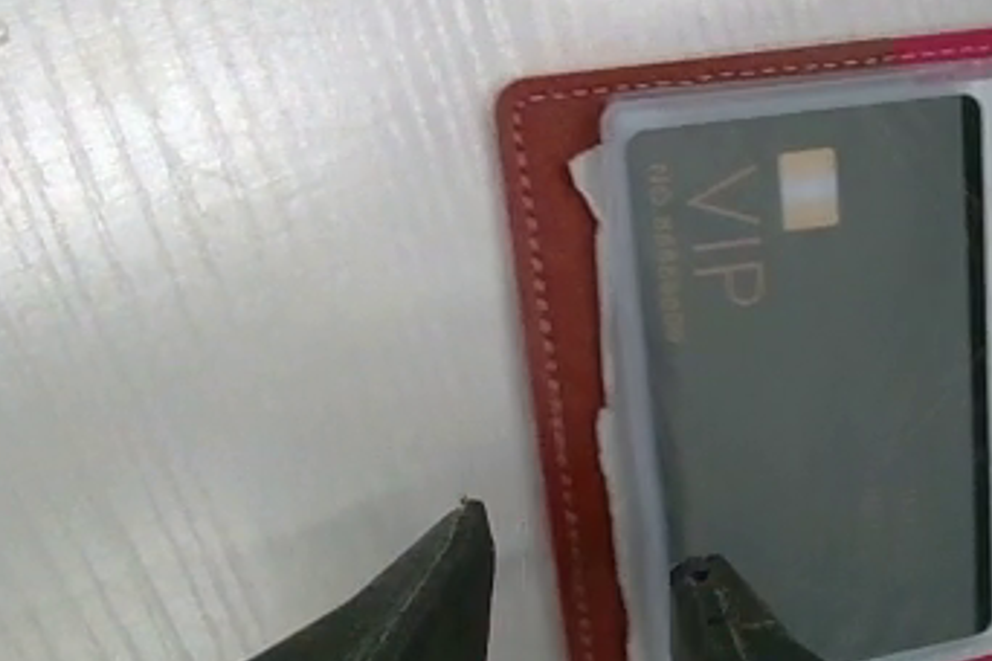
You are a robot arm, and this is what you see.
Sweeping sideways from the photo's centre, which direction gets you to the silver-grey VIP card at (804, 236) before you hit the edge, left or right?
right
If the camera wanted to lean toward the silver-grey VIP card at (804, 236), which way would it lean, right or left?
right
